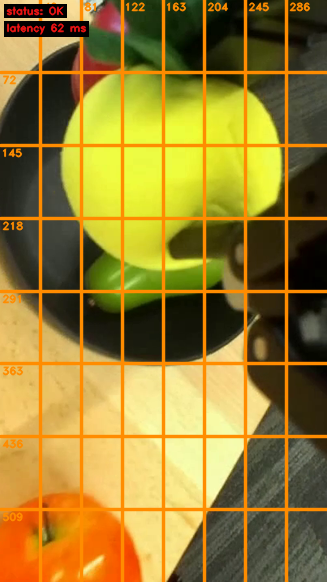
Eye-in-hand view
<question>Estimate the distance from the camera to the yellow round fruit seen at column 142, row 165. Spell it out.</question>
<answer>six inches</answer>
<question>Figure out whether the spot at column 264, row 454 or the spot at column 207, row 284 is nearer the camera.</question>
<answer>the spot at column 207, row 284</answer>
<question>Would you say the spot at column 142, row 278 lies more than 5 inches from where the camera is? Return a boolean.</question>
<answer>true</answer>
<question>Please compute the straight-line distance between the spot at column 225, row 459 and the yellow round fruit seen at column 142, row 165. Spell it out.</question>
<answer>eleven inches</answer>
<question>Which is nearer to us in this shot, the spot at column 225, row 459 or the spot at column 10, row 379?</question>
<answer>the spot at column 10, row 379</answer>
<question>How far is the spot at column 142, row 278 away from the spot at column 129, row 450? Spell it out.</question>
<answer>four inches</answer>
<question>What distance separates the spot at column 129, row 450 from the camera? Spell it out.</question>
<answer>fourteen inches</answer>
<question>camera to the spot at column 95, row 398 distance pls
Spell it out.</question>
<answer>fourteen inches</answer>
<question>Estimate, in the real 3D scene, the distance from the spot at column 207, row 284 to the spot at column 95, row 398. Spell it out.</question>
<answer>four inches</answer>
